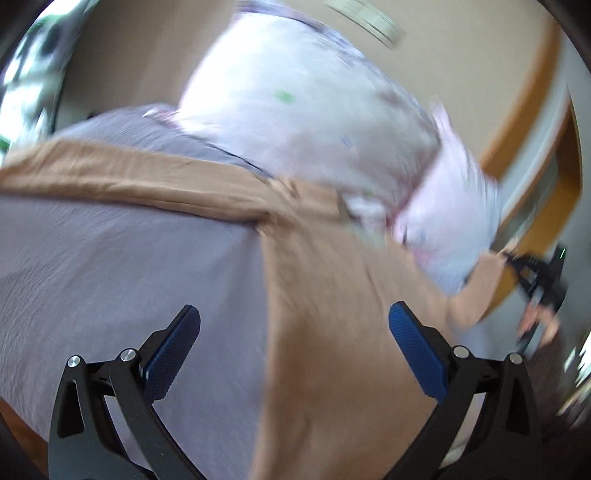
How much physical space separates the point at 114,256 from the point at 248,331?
10.8 cm

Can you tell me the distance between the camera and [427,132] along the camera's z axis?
410mm

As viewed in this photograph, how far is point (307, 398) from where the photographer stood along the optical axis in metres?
0.132

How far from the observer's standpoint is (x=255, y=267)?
0.201m

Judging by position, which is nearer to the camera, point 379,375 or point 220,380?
point 220,380

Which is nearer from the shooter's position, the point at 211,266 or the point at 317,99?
the point at 211,266

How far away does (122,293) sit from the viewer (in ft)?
0.346

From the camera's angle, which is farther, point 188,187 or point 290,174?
point 290,174

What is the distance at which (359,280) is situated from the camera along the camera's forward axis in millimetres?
291

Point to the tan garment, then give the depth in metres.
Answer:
(332,332), 0.194 metres

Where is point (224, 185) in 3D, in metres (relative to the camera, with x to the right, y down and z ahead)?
(-0.080, -0.061, 0.233)

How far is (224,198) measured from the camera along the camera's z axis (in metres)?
0.211

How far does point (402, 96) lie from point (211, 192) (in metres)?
0.409

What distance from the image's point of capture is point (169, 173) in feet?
0.605

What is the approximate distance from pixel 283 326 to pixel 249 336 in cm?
3.0

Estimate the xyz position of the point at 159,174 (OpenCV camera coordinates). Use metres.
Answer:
(-0.127, -0.061, 0.174)

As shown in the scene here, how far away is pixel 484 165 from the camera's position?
56.8 centimetres

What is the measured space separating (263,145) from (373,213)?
27.0 cm
